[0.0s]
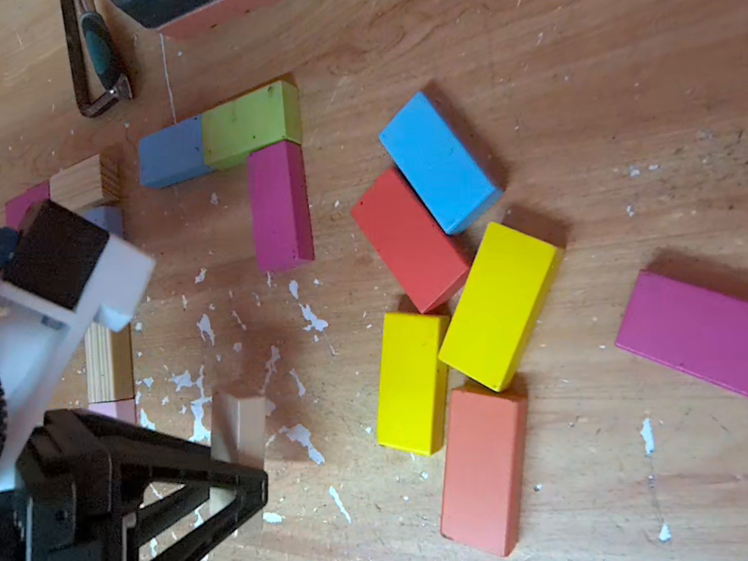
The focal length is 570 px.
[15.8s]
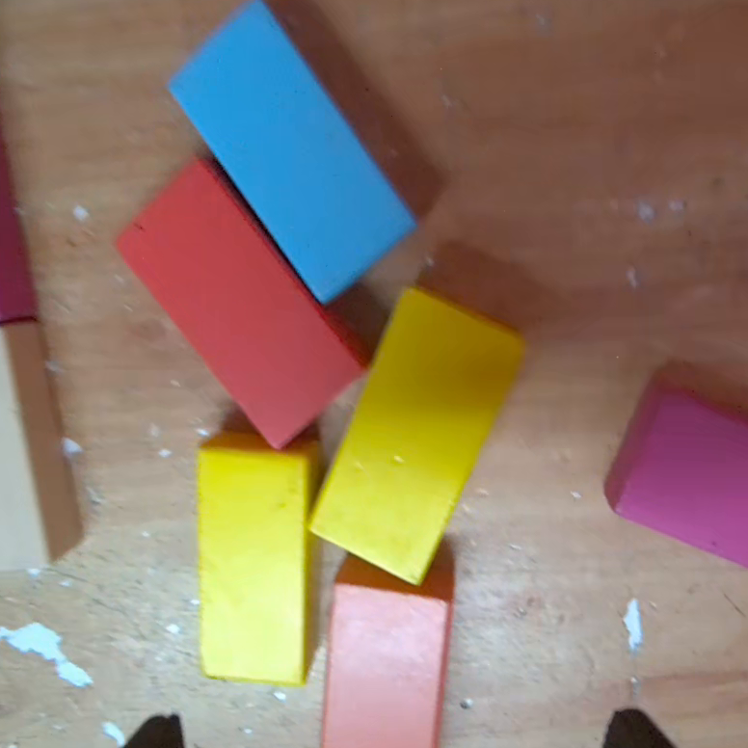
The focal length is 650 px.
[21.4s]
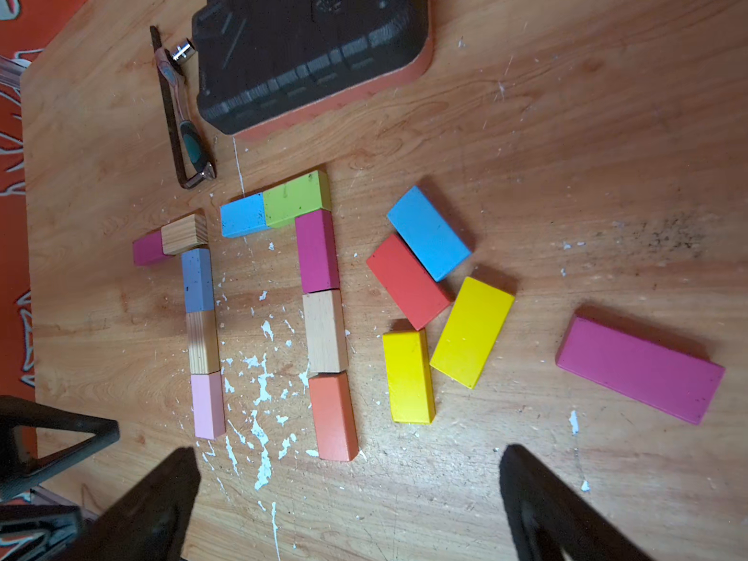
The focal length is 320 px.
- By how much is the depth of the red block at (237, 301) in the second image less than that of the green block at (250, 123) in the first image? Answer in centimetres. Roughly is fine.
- 16 cm
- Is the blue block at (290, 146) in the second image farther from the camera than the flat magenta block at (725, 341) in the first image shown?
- no
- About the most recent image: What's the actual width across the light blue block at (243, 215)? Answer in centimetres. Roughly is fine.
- 3 cm
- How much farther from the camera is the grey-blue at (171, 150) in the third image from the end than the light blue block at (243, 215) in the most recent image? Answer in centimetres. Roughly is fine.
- 5 cm
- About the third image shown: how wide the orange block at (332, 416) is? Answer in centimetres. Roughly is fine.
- 3 cm
